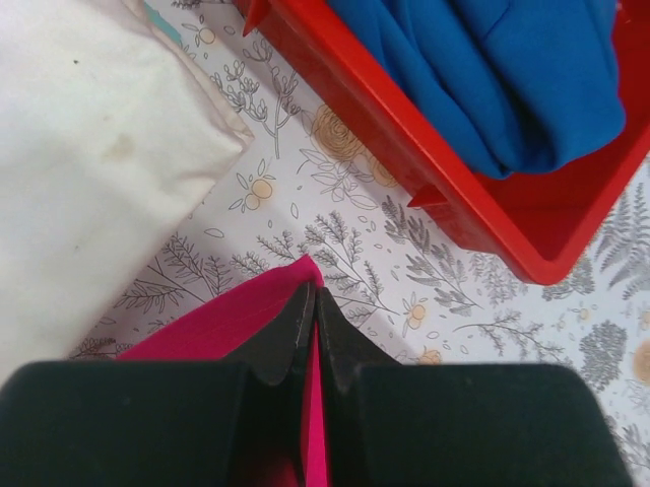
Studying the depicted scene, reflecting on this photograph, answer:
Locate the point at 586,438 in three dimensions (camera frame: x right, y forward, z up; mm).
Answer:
(20, 30, -15)

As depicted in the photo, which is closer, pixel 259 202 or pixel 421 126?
pixel 421 126

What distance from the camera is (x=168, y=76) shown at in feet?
0.591

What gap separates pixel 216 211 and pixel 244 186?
0.074 ft

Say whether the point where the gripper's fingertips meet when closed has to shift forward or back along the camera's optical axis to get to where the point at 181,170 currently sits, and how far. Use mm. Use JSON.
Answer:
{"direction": "forward", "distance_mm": 36}

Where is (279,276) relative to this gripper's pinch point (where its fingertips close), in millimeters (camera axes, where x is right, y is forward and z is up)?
(-14, 17, 6)

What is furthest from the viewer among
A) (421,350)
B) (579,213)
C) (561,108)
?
(421,350)

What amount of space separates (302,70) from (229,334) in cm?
16.6

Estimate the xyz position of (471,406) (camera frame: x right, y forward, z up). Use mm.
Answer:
(12, 31, -13)

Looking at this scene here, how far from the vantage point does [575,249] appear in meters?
0.221

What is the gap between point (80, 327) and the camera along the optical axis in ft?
0.601

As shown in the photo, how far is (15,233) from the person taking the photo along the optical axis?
16.8 cm

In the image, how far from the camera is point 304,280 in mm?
164

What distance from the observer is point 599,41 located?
0.703 ft

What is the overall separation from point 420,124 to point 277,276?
9.9 centimetres

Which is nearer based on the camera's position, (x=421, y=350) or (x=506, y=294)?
(x=421, y=350)

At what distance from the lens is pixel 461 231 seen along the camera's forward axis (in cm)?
26.0

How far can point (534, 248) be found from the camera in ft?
0.766

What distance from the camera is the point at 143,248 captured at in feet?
0.616

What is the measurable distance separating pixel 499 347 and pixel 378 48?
23.8 cm

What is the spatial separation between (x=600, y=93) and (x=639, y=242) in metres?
0.212

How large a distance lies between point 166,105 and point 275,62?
91 millimetres

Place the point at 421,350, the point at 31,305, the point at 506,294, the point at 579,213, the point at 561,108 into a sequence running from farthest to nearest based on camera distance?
the point at 506,294 > the point at 421,350 > the point at 579,213 > the point at 561,108 > the point at 31,305

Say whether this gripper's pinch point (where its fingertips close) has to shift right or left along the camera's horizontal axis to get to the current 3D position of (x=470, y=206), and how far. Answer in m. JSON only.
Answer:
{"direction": "right", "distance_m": 0.078}

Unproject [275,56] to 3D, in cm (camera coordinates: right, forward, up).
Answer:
(-2.5, 24.3, 11.7)

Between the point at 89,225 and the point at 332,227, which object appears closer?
the point at 89,225

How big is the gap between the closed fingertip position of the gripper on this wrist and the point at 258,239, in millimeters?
103
